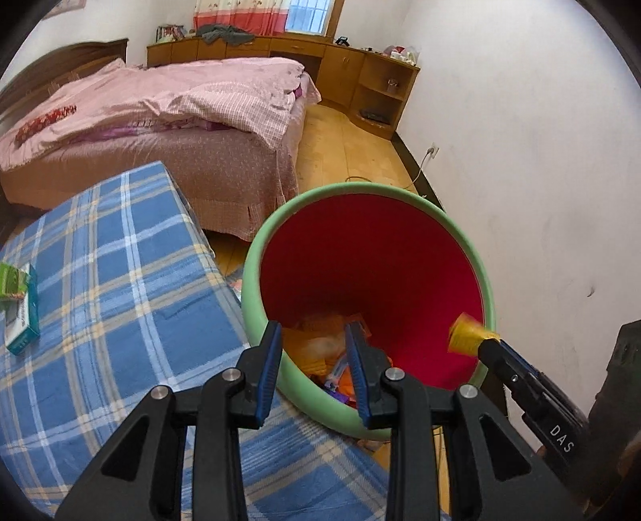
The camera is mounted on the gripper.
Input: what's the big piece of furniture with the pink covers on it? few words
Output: a bed
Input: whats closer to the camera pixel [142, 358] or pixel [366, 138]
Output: pixel [142, 358]
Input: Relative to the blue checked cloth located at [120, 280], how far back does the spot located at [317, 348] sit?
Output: 7.1 in
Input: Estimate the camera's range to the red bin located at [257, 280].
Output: 6.4 in
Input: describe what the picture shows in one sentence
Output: Black gripper arms reach toward a round tub with a green rim and red inside holding some orange and yellow litter, beside a blue plaid cloth in a bedroom with a pink-covered bed and wooden cabinets.
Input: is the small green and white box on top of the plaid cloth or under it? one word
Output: on
